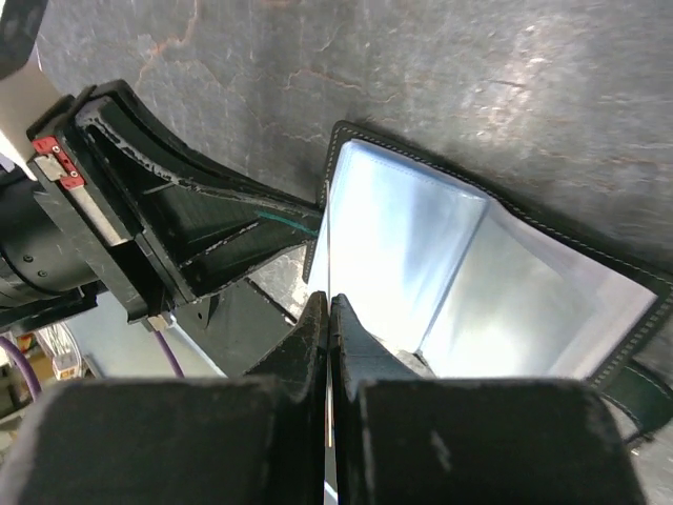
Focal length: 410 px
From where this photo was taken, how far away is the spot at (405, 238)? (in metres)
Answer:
The camera is 0.199 m from the spot at (405, 238).
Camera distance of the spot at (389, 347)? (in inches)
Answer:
I'd estimate 9.5 in.
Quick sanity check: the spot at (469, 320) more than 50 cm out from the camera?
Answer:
no
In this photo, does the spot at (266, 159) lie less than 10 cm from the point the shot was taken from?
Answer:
no
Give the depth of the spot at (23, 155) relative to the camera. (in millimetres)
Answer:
149 mm from the camera.
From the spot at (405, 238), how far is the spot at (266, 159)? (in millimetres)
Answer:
I'd say 110 mm.
